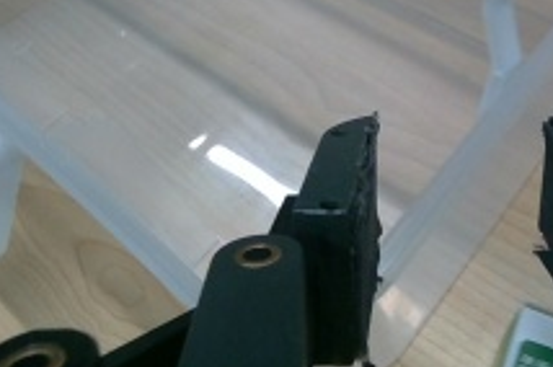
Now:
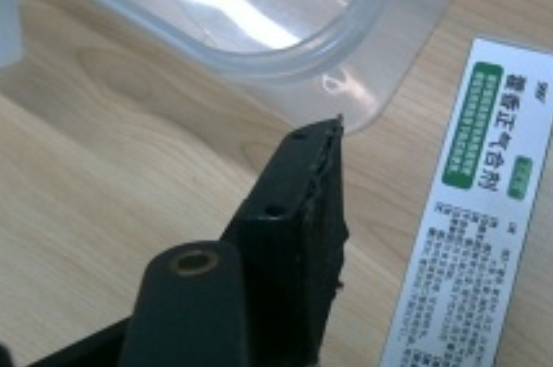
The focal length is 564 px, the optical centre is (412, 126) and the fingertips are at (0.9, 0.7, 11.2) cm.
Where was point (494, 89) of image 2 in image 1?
out of view
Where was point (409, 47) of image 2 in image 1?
[441, 282]
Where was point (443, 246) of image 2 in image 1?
out of view
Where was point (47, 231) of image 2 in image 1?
out of view
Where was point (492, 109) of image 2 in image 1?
out of view
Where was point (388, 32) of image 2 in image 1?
[425, 264]
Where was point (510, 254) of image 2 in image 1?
out of view
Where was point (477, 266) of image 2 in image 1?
out of view
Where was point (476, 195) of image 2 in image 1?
out of view
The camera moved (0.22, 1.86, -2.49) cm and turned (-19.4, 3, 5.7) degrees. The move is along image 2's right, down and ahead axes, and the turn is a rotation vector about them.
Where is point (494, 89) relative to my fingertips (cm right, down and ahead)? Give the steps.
In image 1: out of view, so can't triangulate
Depth by eye ~ 15.4 cm
Right of the camera = (x - centre x) * depth / focal length = (494 - 412) * 15.4 / 564 = 2.2 cm
Down from the camera = (y - centre y) * depth / focal length = (89 - 126) * 15.4 / 564 = -1.0 cm
From the fingertips = (right, down, depth) - fingertips = (2.2, -1.0, 15.4) - (0.9, 0.7, 11.2) = (1.3, -1.7, 4.2) cm
Between the fingers? no
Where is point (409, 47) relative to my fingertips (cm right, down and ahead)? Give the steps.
In image 1: (441, 282)
Lens distortion: small
Corrected for the turn = (441, 282) rotated by (19.4, -3, -5.7) degrees = (416, 85)
Parallax in y = 85 - 47 = 38 px
Pixels from centre = 85 - 126 = -41 px
Depth = (focal length * move down - pixels from centre * move ahead) / parallax = (564 * 1.86 - (-41) * (-2.49)) / 38 = (1049.04 - 102.09) / 38 = 946.95 / 38 = 24.9 cm
Right of the camera = (x - centre x) * depth / focal length = (409 - 412) * 24.9 / 564 = -0.1 cm
Down from the camera = (y - centre y) * depth / focal length = (47 - 126) * 24.9 / 564 = -3.5 cm
From the fingertips = (right, down, depth) - fingertips = (-0.1, -3.5, 24.9) - (0.9, 0.7, 11.2) = (-1.0, -4.2, 13.7) cm
Between the fingers? no
